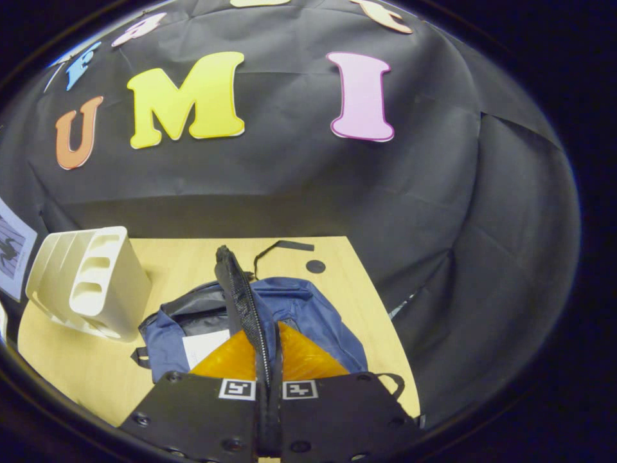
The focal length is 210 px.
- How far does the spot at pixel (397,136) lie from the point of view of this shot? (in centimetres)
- Around 50.6 cm.
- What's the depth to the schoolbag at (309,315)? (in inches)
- 16.0 in, roughly.
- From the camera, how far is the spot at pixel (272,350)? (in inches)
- About 3.8 in.
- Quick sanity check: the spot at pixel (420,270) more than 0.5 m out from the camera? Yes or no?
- Yes
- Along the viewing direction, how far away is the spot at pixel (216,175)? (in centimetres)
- I'd estimate 52.1 cm.
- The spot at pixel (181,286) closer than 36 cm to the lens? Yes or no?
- No
